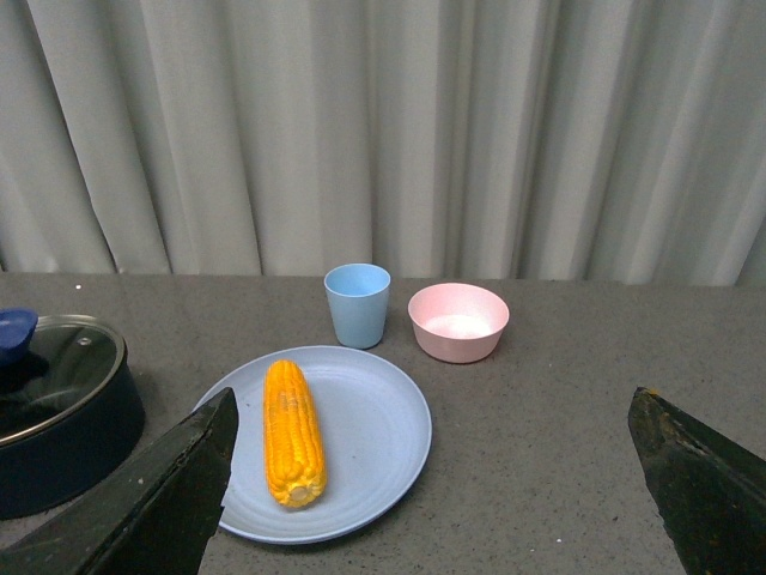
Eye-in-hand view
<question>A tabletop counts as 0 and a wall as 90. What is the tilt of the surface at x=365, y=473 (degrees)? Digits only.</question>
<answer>3</answer>
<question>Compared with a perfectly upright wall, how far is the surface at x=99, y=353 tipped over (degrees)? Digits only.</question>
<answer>54</answer>
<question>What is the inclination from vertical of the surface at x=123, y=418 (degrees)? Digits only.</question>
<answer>4</answer>
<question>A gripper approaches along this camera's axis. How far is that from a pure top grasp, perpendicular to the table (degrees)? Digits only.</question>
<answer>61</answer>
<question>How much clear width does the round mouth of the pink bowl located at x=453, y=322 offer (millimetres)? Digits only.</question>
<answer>110</answer>
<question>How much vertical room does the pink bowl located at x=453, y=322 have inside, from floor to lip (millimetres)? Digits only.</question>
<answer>43</answer>
